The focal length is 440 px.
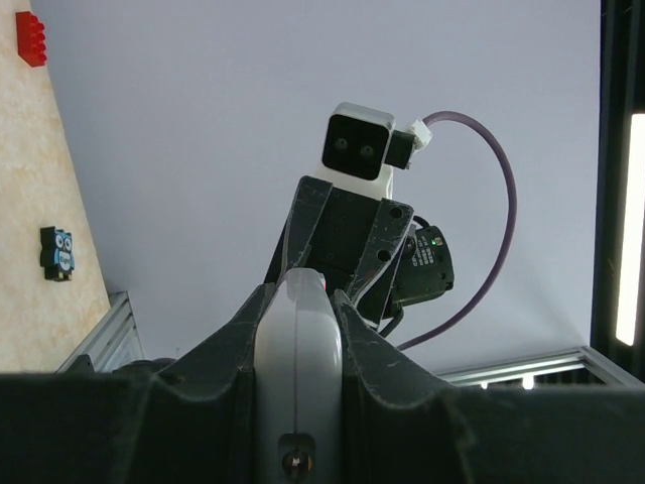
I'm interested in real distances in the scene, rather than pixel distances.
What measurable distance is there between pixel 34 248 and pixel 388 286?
1.592ft

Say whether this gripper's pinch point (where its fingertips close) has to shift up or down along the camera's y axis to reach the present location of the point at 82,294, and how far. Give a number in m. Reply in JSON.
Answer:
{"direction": "down", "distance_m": 0.061}

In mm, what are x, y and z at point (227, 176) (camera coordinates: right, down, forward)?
(-171, -116, 770)

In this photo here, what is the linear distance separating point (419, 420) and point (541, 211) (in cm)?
91.7

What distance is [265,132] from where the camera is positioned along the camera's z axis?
75.8 centimetres

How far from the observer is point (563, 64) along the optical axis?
78.8 centimetres

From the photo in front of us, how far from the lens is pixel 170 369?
8.2 centimetres

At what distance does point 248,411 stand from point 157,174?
0.748 m

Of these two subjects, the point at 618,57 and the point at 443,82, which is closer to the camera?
the point at 443,82

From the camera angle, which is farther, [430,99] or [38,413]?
[430,99]

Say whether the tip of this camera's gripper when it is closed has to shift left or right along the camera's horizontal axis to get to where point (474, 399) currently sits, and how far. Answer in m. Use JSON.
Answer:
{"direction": "right", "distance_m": 0.021}

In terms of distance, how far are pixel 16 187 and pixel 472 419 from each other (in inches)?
24.42

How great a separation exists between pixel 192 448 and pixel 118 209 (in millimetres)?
798

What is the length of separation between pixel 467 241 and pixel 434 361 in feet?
0.878

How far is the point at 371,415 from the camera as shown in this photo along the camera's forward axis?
64 millimetres

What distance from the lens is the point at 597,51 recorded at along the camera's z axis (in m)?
0.791

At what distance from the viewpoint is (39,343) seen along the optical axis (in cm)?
51.4

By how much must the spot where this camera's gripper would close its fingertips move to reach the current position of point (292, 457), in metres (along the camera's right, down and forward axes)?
(0.003, 0.018, -0.073)

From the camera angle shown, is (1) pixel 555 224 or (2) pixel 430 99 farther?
(1) pixel 555 224

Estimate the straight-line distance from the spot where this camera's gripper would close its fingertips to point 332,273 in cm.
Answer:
12.9

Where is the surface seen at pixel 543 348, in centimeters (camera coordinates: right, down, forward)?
(47.5, 22.9, 95.9)

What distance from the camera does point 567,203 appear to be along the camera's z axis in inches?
33.91

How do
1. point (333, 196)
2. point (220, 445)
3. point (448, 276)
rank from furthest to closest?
point (448, 276) → point (333, 196) → point (220, 445)

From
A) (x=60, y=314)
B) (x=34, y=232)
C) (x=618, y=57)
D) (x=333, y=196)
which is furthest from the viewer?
(x=618, y=57)

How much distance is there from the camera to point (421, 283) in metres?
0.354

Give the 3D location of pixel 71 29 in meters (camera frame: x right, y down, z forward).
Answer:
(-0.408, -0.344, 0.678)

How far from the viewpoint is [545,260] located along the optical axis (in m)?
0.893
